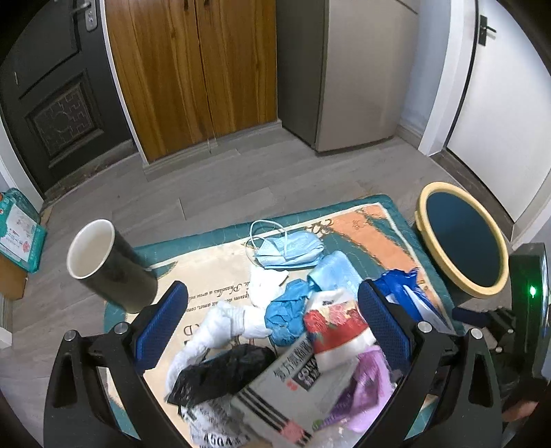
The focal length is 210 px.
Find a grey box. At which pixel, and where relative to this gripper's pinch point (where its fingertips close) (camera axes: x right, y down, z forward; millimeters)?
(293, 389), offset (17, 103, 8)

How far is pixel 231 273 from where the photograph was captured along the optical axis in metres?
0.279

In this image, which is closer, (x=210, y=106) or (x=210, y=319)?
(x=210, y=319)

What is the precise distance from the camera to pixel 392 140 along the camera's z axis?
96.7cm

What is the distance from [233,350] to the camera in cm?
19.5

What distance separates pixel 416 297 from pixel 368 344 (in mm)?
84

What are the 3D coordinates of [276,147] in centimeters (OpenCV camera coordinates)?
(1.4, -34.1, 88.5)

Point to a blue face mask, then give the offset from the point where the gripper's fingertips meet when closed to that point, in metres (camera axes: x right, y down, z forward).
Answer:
(289, 248), offset (0.022, -0.006, 0.140)

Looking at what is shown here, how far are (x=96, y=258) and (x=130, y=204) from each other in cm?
63.1

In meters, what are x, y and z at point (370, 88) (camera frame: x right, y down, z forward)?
(0.388, -0.547, 0.653)

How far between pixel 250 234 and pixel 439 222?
1.463 feet

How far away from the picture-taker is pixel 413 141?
0.940 meters

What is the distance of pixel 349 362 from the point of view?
172 millimetres

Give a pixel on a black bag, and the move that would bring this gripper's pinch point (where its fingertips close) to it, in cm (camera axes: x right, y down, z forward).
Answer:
(224, 372), offset (-4.4, 9.9, 2.5)

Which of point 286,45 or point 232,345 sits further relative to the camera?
point 286,45

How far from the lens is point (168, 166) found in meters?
0.786

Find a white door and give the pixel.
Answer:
(499,103)

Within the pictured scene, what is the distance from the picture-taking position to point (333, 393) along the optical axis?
143 mm

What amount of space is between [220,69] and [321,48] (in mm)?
363

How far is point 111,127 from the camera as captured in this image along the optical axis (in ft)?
2.892

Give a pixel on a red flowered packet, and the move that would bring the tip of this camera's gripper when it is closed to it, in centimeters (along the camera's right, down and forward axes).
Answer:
[334,327], offset (6.1, 6.6, 5.5)

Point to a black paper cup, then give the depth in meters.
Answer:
(110, 269), 0.171 meters

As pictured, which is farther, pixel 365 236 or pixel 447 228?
pixel 447 228
